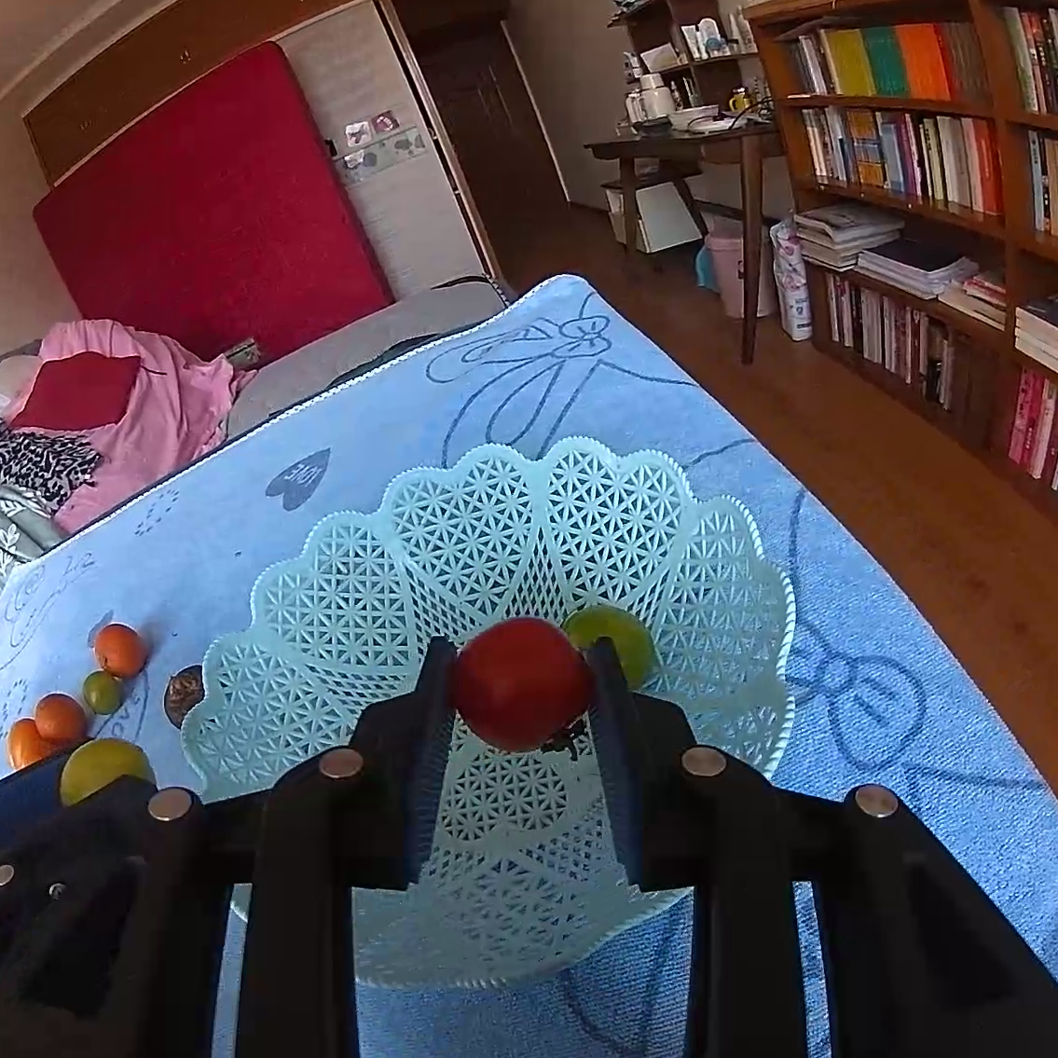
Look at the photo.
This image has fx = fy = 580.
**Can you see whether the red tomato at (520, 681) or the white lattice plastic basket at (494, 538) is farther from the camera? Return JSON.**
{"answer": "white lattice plastic basket"}

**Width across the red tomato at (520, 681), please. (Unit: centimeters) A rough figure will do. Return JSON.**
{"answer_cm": 3}

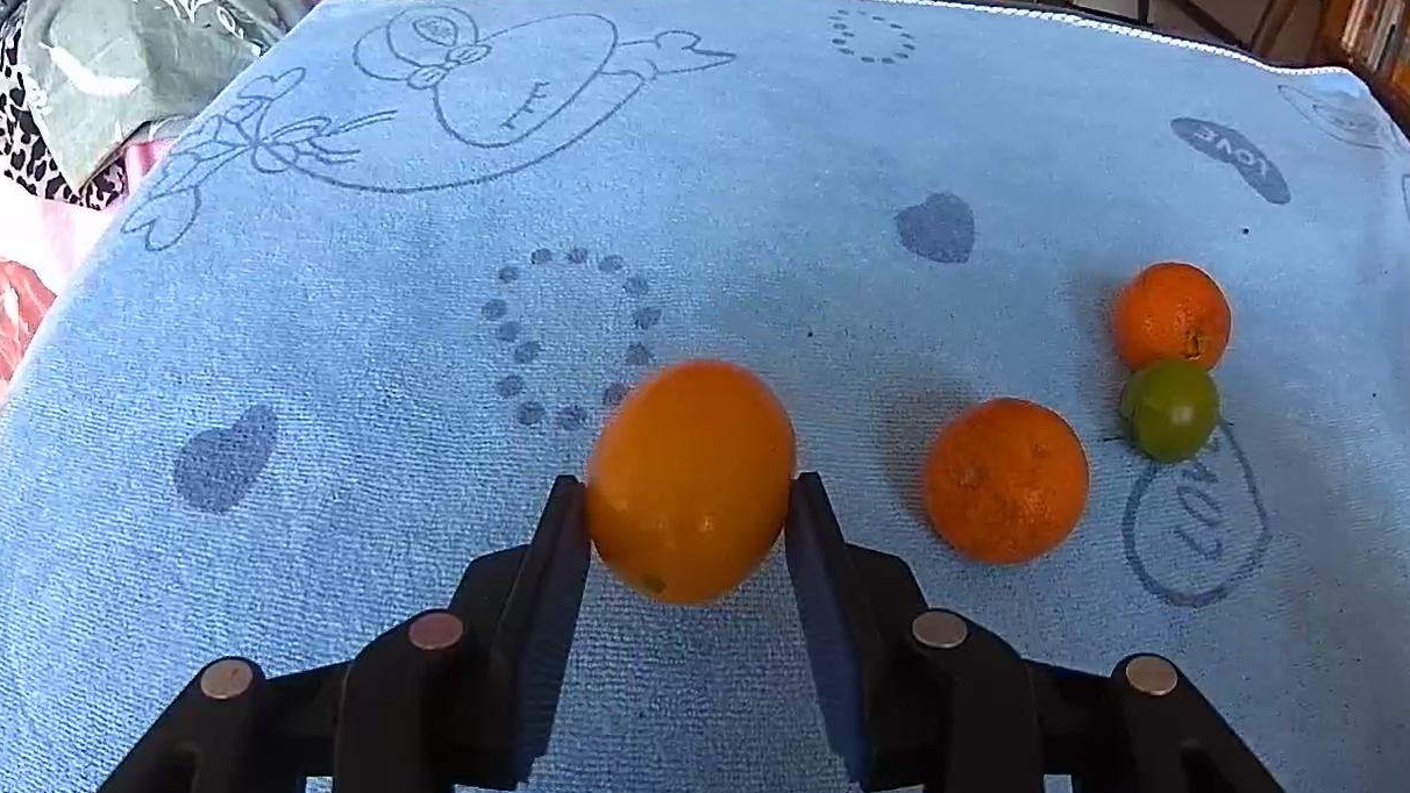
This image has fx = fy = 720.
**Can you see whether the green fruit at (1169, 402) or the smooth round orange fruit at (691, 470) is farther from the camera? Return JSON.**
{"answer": "green fruit"}

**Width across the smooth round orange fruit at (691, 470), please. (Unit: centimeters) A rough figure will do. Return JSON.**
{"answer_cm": 3}

